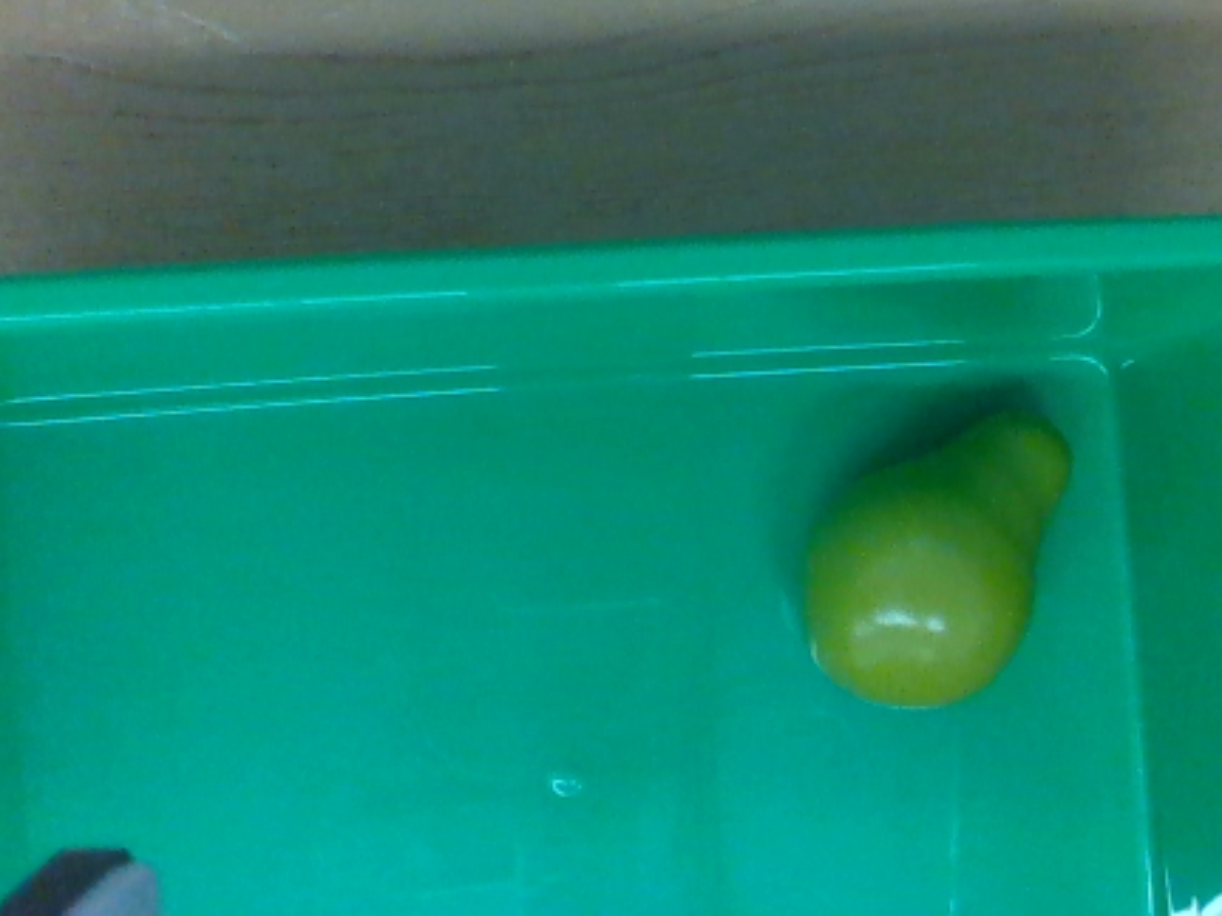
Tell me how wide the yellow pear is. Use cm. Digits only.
5.8

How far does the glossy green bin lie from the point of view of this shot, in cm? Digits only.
50.4

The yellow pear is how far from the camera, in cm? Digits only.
45.8

